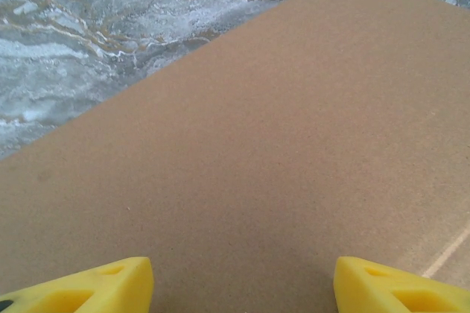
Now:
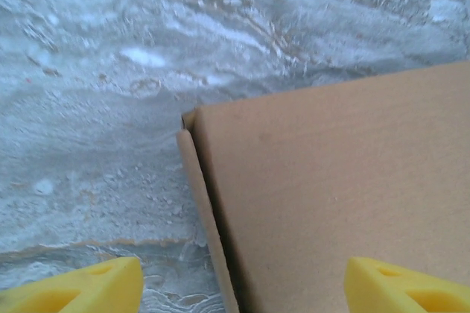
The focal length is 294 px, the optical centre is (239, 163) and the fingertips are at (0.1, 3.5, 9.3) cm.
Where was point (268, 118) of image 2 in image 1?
[50, 153]
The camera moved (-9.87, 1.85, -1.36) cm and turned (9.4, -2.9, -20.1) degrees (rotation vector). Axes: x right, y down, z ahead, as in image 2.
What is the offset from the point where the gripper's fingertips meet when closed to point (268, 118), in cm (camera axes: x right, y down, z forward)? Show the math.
In image 1: (50, 153)
Lens distortion: small
Corrected for the turn = (50, 153) rotated by (-9.4, 2.9, 20.1) degrees = (78, 140)
Disparity in x = 78 - 268 = -190 px
Pixels from centre = 78 - 239 = -161 px
Depth = (focal length * move right - pixels from centre * move ahead) / disparity = (294 * (-9.87) - (-161) * (-1.36)) / (-190) = (-2901.78 - 218.96) / (-190) = -3120.74 / (-190) = 16.4 cm
Right of the camera = (x - centre x) * depth / focal length = (268 - 239) * 16.4 / 294 = 1.6 cm
Down from the camera = (y - centre y) * depth / focal length = (118 - 163) * 16.4 / 294 = -2.5 cm
From the fingertips = (right, down, depth) - fingertips = (1.6, -2.5, 16.4) - (0.1, 3.5, 9.3) = (1.5, -6.0, 7.1) cm
Between the fingers? no
